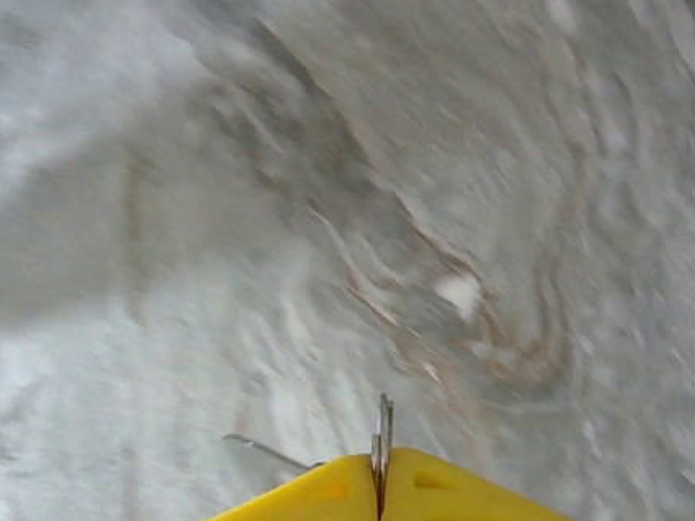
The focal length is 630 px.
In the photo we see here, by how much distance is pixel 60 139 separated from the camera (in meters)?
0.417

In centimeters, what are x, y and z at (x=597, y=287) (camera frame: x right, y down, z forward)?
(10.5, 1.1, 26.0)

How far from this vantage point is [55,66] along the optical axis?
18.16 inches

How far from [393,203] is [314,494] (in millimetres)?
241

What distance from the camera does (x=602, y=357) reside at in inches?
9.66

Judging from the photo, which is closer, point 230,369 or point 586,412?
point 586,412

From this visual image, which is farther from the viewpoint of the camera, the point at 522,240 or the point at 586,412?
the point at 522,240

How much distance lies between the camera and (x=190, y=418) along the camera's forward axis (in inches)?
11.39

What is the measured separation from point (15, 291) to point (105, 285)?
0.061 metres

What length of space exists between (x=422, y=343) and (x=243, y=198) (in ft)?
0.437

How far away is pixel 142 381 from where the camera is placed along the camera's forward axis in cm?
30.7

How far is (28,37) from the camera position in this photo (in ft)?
1.611

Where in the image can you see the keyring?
[382, 444]

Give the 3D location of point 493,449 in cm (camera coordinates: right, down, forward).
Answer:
(5.6, 7.3, 24.2)

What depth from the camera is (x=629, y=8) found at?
0.325m

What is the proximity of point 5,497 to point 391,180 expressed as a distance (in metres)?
0.238

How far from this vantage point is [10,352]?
1.120 ft

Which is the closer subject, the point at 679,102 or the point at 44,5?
the point at 679,102
